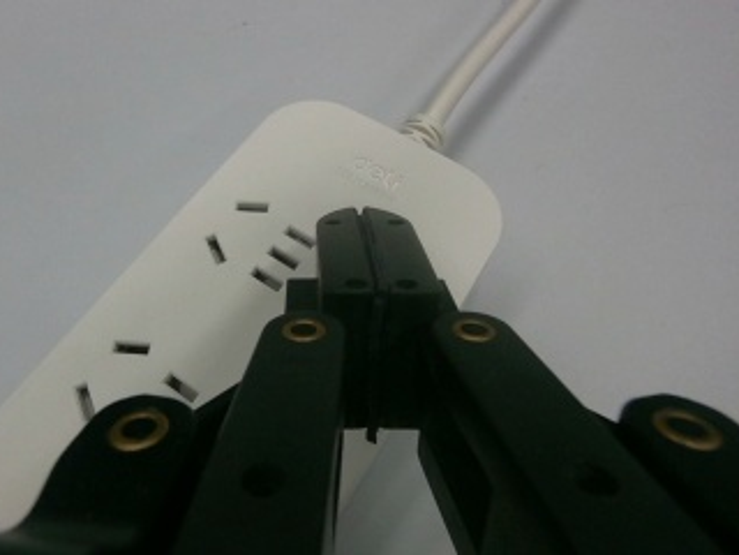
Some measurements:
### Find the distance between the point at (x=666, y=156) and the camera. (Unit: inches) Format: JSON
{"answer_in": 7.0}

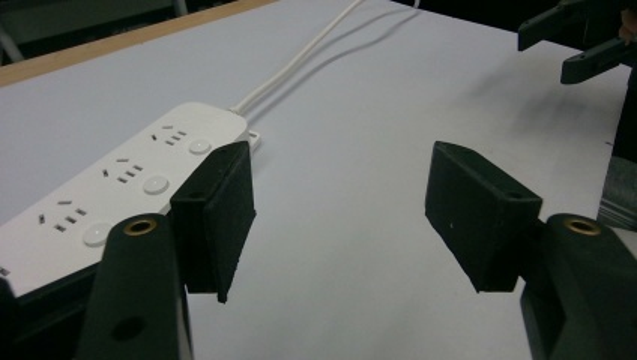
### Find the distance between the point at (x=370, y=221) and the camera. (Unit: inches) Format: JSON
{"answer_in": 9.1}

